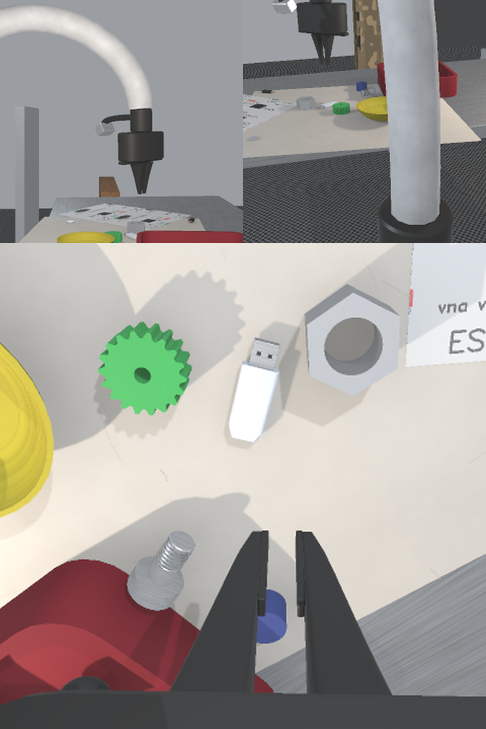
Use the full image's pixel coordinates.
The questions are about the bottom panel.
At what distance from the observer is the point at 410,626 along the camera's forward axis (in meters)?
0.317

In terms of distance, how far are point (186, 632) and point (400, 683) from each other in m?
0.165

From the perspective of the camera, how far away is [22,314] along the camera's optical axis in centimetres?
22.2

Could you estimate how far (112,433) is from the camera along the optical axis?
0.252 meters

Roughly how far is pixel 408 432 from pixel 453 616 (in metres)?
0.144

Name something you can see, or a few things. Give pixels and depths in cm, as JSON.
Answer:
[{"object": "bin", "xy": [48, 659], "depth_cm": 34.9}, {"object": "bolt", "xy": [160, 574], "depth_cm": 27.3}, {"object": "plug", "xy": [254, 391], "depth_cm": 22.7}, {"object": "cap", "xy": [273, 619], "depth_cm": 29.1}, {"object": "nut", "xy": [366, 363], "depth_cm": 21.1}, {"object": "gear", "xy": [151, 356], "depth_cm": 21.1}]

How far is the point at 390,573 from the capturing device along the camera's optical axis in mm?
293

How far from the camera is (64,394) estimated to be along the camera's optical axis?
0.242 metres

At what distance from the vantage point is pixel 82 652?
1.125ft

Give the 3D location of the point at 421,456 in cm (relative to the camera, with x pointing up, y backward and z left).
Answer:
(1.6, -24.8, -9.5)

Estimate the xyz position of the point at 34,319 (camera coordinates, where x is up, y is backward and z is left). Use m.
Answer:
(0.076, -0.223, 0.095)

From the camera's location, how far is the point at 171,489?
26.9 centimetres

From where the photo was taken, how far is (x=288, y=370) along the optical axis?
8.96 inches
